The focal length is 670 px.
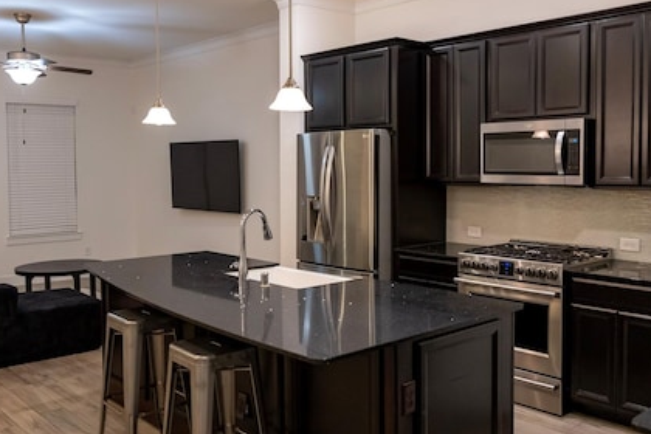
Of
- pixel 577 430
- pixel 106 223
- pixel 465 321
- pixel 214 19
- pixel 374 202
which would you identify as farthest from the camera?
pixel 106 223

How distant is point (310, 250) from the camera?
521 cm

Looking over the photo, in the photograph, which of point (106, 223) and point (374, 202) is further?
point (106, 223)

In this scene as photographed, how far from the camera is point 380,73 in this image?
15.8 ft

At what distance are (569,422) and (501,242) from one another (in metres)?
1.38

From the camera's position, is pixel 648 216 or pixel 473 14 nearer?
pixel 648 216

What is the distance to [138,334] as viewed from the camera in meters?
3.33

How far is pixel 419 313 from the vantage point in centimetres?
275

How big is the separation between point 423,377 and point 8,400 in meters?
3.20

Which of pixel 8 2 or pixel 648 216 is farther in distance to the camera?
pixel 8 2

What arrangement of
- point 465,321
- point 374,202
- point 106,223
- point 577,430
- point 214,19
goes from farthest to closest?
point 106,223 → point 214,19 → point 374,202 → point 577,430 → point 465,321

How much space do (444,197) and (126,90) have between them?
211 inches

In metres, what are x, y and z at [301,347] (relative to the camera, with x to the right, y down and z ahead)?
(-0.08, 0.44, 2.24)

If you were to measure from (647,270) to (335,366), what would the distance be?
2.19 meters

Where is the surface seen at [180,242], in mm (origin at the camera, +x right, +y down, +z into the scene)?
(-1788, 314, 8224)

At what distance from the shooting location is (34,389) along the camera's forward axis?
4.69 metres

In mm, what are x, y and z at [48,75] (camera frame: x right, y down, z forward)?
(-3414, -1752, 8163)

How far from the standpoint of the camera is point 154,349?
12.3 feet

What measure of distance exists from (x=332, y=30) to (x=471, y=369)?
3.59m

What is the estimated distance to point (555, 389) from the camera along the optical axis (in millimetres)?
4048

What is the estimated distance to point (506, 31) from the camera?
173 inches

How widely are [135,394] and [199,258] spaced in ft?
4.04

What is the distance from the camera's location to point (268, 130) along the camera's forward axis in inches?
265
